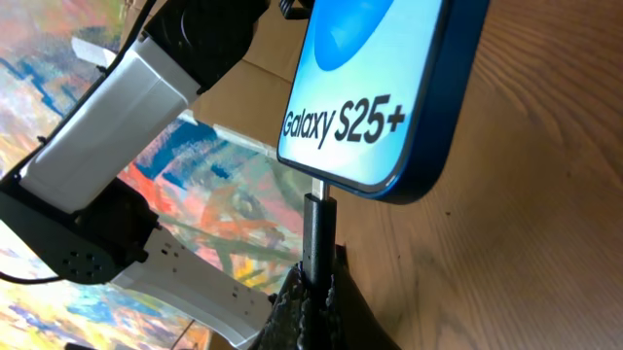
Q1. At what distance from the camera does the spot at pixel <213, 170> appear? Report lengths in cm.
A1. 101.6 cm

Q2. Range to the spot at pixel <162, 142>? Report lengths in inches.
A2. 37.6 in

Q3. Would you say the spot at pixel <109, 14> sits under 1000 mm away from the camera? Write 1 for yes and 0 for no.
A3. 1

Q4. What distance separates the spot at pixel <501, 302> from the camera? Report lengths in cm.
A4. 30.3 cm

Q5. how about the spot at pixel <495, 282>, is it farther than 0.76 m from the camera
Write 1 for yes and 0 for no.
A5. 0

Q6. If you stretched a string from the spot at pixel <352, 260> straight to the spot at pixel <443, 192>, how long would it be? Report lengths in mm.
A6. 227 mm

